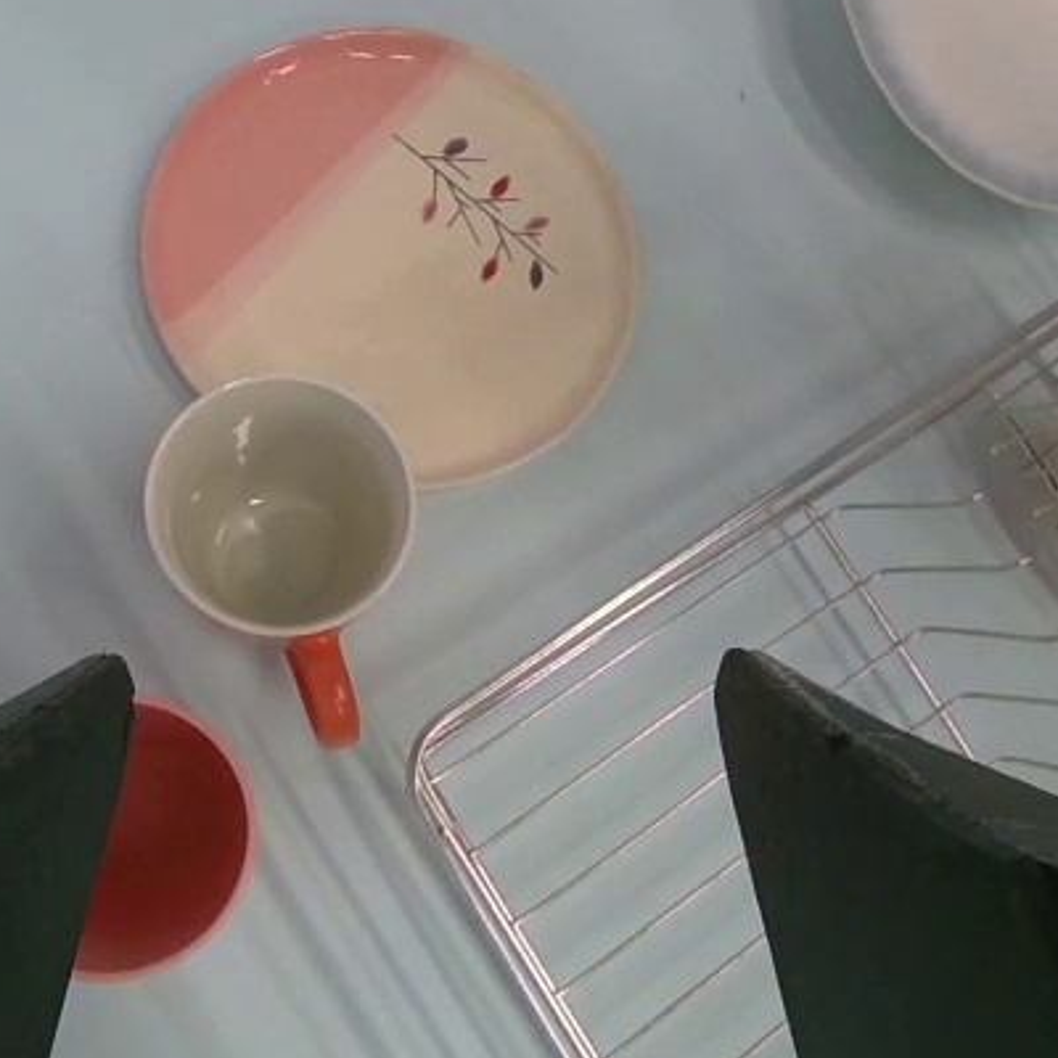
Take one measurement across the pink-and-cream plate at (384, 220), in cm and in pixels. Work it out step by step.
True size: about 21.0 cm
Opposite edges: (168, 146), (628, 343)
Size in the image = sqrt((628 - 168)^2 + (343 - 146)^2) = 500 px
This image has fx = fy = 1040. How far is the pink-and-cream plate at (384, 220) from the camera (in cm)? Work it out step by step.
Distance from the camera = focal length * true size / size in the image = 1040 * 21.0 / 500 = 43.7 cm
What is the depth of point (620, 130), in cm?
47.4
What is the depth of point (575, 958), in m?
0.40
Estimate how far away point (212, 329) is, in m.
0.42
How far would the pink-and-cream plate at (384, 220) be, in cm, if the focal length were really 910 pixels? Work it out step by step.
Distance from the camera = focal length * true size / size in the image = 910 * 21.0 / 500 = 38.2 cm
